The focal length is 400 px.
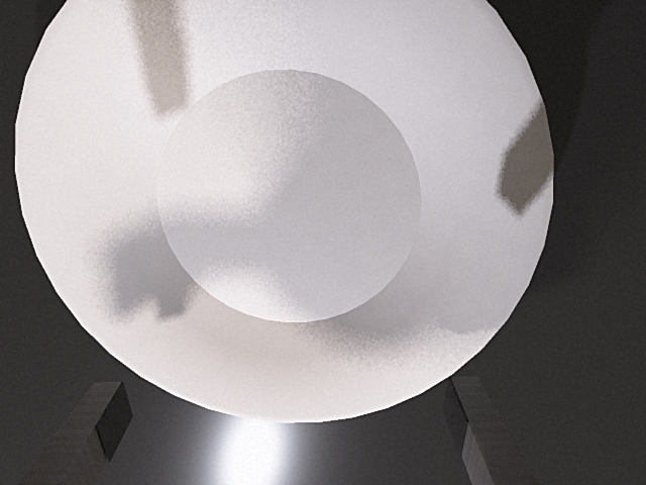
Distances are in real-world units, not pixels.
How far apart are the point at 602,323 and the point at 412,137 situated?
11.5 centimetres

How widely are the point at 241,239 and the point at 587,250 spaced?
5.21 inches

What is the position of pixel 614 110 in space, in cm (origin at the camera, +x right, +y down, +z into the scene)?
(9.7, -4.4, 13.4)

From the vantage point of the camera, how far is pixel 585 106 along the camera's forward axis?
0.440ft

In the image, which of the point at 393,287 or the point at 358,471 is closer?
the point at 393,287

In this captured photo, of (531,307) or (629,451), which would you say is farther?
(629,451)

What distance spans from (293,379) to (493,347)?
87 mm

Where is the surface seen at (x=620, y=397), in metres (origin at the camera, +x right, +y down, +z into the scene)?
(0.135, 0.070, 0.183)

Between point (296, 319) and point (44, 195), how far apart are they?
0.10 meters

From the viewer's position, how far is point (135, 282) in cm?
15.2

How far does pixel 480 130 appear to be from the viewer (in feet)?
0.41

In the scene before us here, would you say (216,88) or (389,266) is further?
(389,266)

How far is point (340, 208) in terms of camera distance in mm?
146

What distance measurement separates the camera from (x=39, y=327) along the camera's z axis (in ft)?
0.58

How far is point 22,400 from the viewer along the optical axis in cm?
19.3

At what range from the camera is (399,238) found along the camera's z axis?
0.15 m

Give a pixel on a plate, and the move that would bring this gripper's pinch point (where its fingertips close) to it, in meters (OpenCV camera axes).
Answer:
(286, 192), offset (-0.003, -0.064, 0.024)

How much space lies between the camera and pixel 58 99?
0.12m
